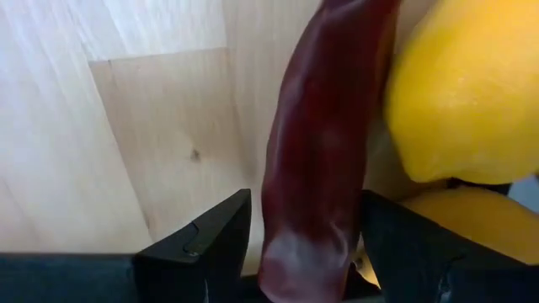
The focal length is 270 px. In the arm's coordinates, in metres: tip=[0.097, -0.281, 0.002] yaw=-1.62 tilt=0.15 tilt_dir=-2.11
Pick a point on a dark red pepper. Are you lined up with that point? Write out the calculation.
Dark red pepper: pixel (316, 159)
Where the gripper would land: (297, 201)
Offset right in the picture ~ 0.001 m
Offset up in the picture ~ 0.027 m
Picture right, in the arm's axes = (cos(yaw), sin(yaw)) = (cos(-1.62), sin(-1.62)) = (-0.049, -0.999)
Picture up, in the arm's axes = (-sin(yaw), cos(yaw)) = (0.999, -0.049)
Move = offset right * picture right + offset up * picture up = 0.001 * (-0.049, -0.999) + 0.027 * (0.999, -0.049) = (0.027, -0.002) m
New position = tip + move = (0.097, -0.281) + (0.027, -0.002) = (0.124, -0.283) m
Distance to move = sqrt(0.027**2 + (-0.002)**2) = 0.027 m
Lined up (within 0.02 m)? 0.027 >= 0.02, so no
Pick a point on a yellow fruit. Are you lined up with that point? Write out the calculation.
Yellow fruit: pixel (467, 93)
Where the gripper would land: (297, 201)
Offset right in the picture ~ 0.034 m
Offset up in the picture ~ 0.049 m
Picture right, in the arm's axes = (cos(yaw), sin(yaw)) = (cos(-1.62), sin(-1.62)) = (-0.049, -0.999)
Picture up, in the arm's axes = (-sin(yaw), cos(yaw)) = (0.999, -0.049)
Move = offset right * picture right + offset up * picture up = 0.034 * (-0.049, -0.999) + 0.049 * (0.999, -0.049) = (0.047, -0.036) m
New position = tip + move = (0.097, -0.281) + (0.047, -0.036) = (0.144, -0.317) m
Distance to move = sqrt(0.047**2 + (-0.036)**2) = 0.059 m
Lined up (within 0.02 m)? 0.059 >= 0.02, so no
